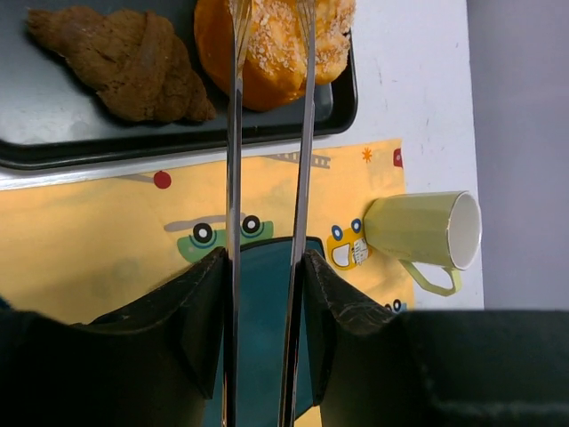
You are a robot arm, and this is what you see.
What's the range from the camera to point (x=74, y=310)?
23.6 cm
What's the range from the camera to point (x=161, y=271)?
27.3 cm
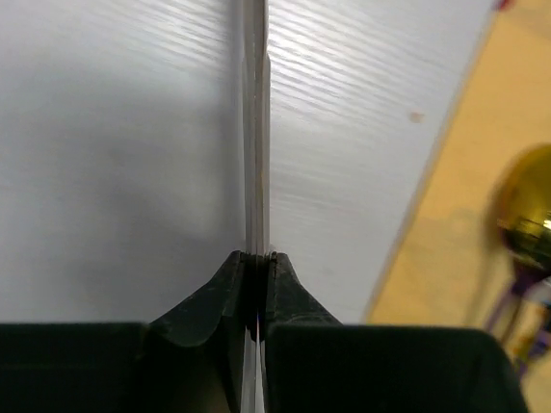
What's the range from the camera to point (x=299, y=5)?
13.4 cm
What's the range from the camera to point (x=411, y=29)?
14.5 cm
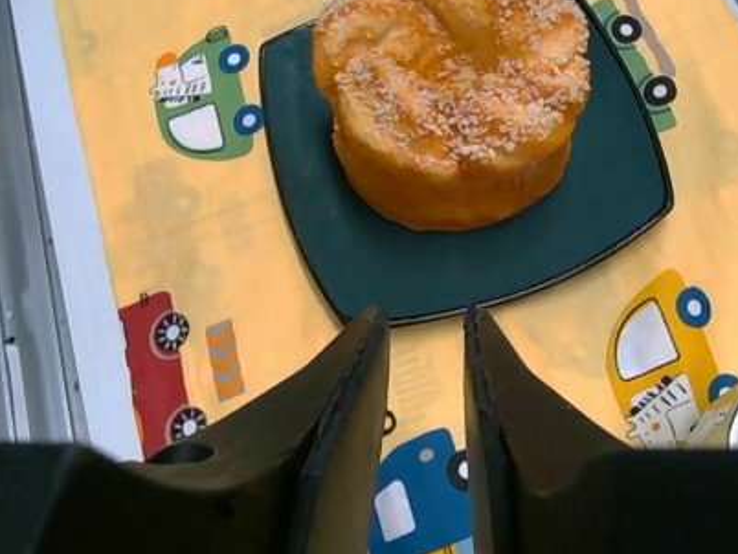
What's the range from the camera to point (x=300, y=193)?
36.5 cm
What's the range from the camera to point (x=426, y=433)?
33.6 cm
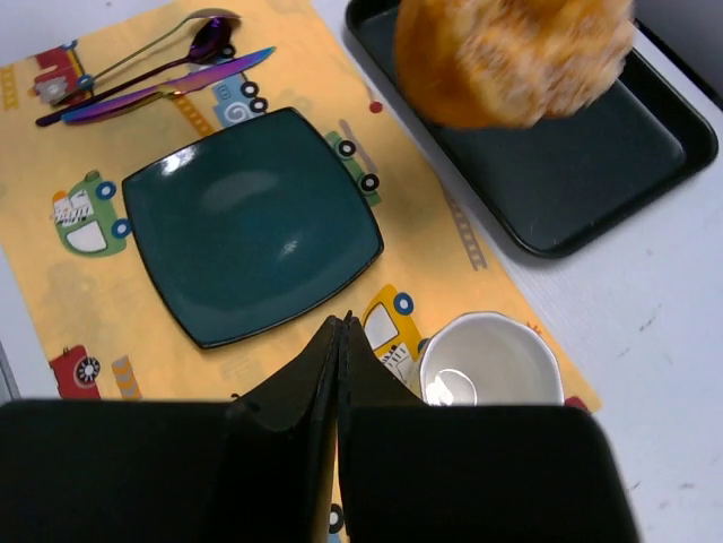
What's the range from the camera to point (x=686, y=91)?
45.7 cm
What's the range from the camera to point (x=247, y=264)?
36.1 cm
